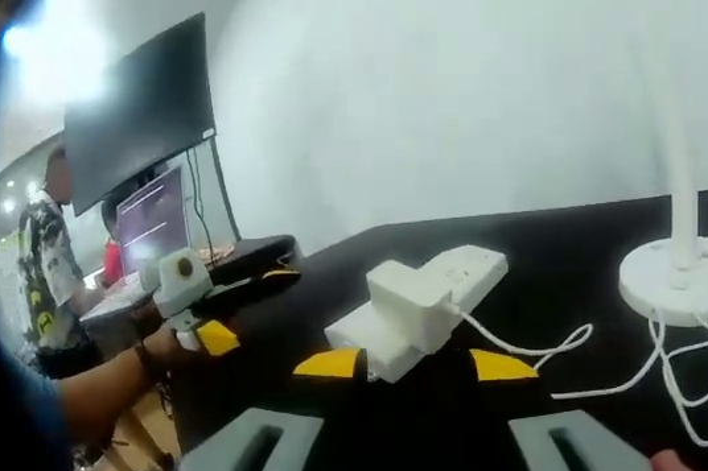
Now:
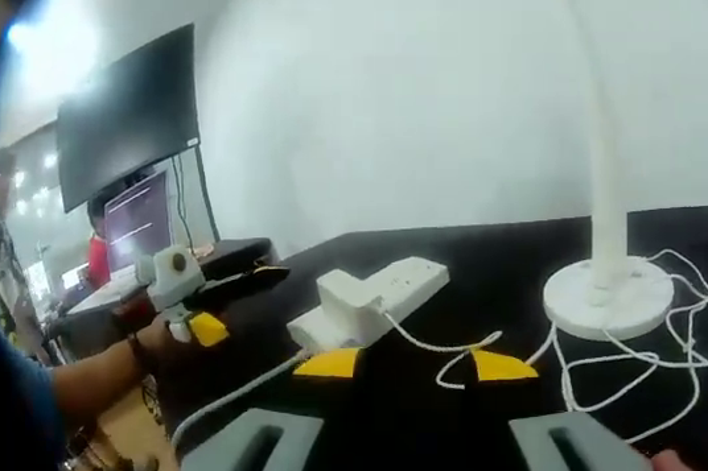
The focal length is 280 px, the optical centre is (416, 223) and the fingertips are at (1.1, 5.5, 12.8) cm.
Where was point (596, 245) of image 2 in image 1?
[676, 225]
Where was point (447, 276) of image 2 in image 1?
[506, 265]
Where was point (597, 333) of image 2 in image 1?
[688, 317]
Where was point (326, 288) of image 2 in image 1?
[376, 283]
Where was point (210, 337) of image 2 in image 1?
[219, 346]
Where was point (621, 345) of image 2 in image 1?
out of view
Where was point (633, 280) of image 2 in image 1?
[704, 261]
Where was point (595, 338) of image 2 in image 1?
[685, 323]
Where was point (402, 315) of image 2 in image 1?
[468, 310]
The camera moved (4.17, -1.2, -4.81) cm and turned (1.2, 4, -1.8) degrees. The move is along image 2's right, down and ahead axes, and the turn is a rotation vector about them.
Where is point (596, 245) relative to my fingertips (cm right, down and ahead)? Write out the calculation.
Same point in image 1: (676, 225)
Lens distortion: too large to triangulate
Estimated depth ≈ 21.9 cm
Right of the camera ≈ 16.5 cm
Down from the camera ≈ 2.0 cm
Offset = (right, down, depth) − fingertips = (16.5, 2.0, 21.9) − (1.1, 5.5, 12.8) = (15.4, -3.5, 9.1) cm
If I closed now, would that point be between the fingertips? no
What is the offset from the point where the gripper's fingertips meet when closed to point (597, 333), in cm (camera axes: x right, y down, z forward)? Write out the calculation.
Same point in image 1: (688, 317)
Lens distortion: too large to triangulate
Estimated depth ≈ 18.3 cm
Right of the camera ≈ 15.0 cm
Down from the camera ≈ 9.1 cm
Offset = (right, down, depth) − fingertips = (15.0, 9.1, 18.3) − (1.1, 5.5, 12.8) = (13.9, 3.6, 5.5) cm
If I closed now, would that point be between the fingertips? no
